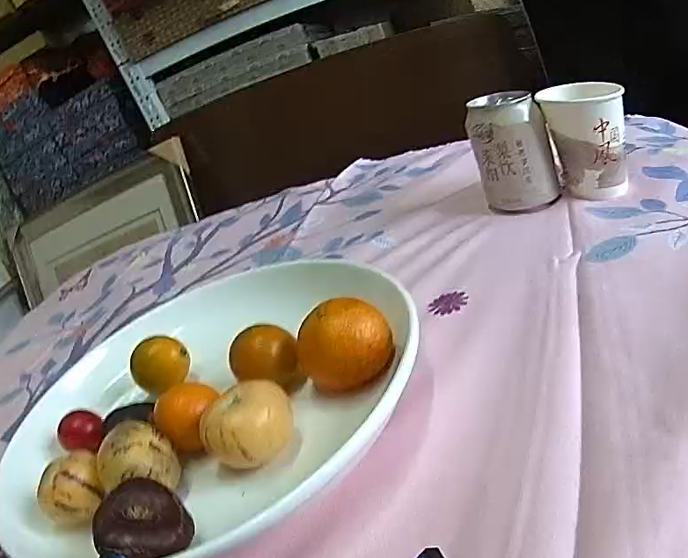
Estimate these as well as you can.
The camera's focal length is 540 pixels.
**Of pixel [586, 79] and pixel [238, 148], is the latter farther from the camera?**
Yes

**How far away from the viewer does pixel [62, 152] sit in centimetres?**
145.6

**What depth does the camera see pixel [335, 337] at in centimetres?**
25.4

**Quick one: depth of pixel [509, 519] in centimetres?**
17.4

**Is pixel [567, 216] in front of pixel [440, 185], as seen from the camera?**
Yes

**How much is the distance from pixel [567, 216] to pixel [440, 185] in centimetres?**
16.3

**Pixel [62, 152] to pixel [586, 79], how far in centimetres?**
139.2

